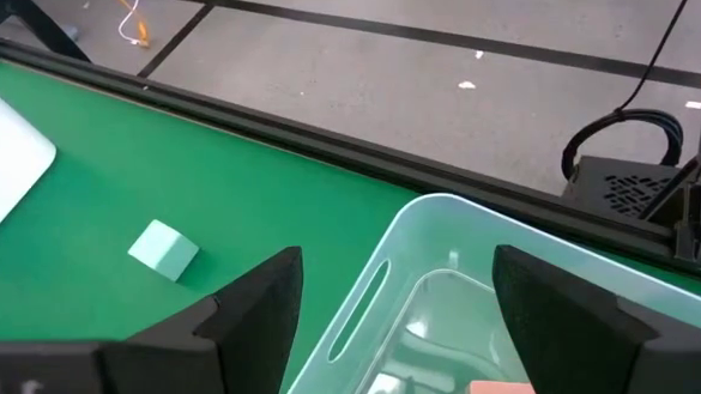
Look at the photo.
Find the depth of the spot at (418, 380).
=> 23.0 cm
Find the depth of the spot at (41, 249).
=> 33.4 cm
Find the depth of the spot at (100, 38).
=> 204.3 cm
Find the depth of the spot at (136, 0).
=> 217.6 cm
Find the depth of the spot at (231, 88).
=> 166.0 cm
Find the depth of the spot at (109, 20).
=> 211.6 cm
